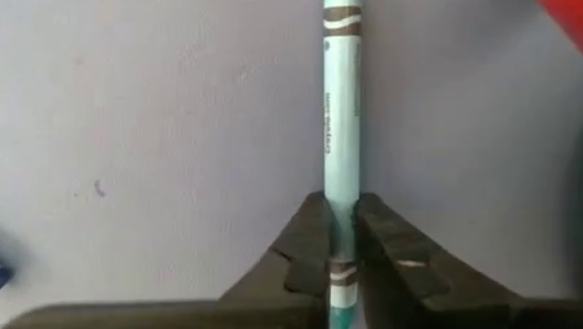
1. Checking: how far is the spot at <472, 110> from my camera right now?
~9.6 cm
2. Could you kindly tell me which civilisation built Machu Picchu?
The Inca civilisation
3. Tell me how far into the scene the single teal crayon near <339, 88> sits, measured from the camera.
~9.1 cm
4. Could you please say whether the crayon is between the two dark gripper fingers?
Yes, it is.
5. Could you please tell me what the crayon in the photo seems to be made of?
It seems to be made of wax with a paper wrapper.
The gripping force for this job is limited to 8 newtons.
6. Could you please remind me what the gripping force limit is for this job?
8 newtons
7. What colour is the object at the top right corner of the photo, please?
The object at the top right corner is red.
